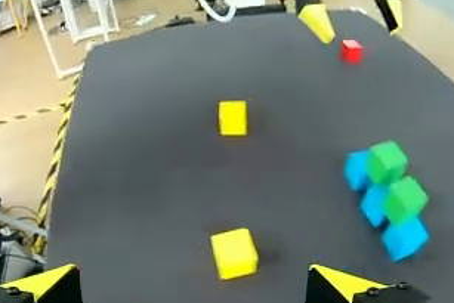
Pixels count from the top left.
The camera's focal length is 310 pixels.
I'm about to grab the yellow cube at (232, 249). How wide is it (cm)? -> Approx. 3.4 centimetres.
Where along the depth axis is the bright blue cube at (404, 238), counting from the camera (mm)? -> Approx. 232 millimetres.
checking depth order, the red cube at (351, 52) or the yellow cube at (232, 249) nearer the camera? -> The yellow cube.
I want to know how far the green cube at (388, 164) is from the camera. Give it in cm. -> Approx. 25.4 centimetres.
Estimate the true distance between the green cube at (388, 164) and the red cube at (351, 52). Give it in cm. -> Approx. 30.7 centimetres.
